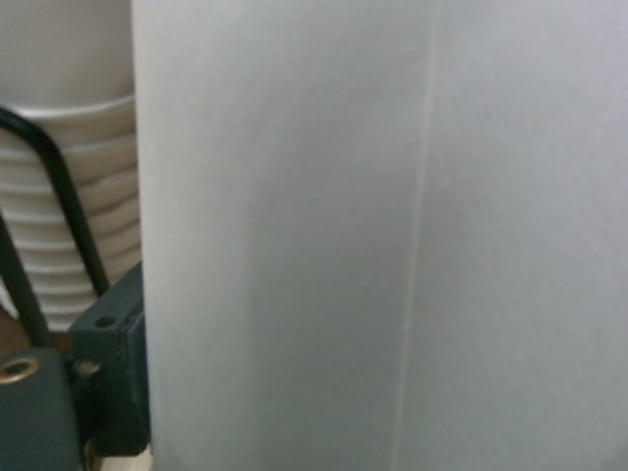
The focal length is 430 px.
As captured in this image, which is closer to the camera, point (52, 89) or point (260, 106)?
point (260, 106)

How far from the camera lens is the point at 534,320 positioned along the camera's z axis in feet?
0.151

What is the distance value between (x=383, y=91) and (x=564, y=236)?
0.025 meters

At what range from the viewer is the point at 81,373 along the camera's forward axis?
61 mm

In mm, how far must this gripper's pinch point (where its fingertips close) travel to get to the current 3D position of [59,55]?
105

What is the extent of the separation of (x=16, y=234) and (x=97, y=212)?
0.098 feet

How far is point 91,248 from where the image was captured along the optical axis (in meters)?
0.165

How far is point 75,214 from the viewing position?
151 millimetres

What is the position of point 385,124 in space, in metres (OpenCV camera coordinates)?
(0.008, -0.012, 0.045)

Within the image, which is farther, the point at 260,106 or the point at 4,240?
the point at 4,240

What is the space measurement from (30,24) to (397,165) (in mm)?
123

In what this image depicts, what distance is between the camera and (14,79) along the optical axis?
12.3 cm

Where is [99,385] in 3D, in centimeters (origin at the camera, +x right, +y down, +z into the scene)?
(-3.1, 2.2, 6.2)

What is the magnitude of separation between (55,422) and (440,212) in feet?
0.166

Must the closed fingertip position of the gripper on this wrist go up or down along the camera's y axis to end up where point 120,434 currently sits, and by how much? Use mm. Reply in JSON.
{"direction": "down", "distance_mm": 23}

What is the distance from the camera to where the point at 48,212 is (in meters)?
0.154

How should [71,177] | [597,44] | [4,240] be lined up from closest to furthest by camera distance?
[597,44]
[4,240]
[71,177]

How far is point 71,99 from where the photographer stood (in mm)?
132

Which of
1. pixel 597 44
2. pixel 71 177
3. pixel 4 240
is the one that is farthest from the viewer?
pixel 71 177

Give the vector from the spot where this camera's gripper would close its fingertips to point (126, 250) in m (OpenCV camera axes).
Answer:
(-0.093, -0.001, 0.072)

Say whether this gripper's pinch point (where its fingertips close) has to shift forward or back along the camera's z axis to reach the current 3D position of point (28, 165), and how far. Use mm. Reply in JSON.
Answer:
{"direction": "forward", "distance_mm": 26}

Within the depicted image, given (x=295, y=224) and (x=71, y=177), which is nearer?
(x=295, y=224)

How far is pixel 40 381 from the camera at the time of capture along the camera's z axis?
0.184 ft

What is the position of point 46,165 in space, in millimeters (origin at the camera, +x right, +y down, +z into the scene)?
(-84, -22, 134)

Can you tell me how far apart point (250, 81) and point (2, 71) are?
116 millimetres

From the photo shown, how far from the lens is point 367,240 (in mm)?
47

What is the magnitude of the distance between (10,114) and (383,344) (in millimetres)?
130
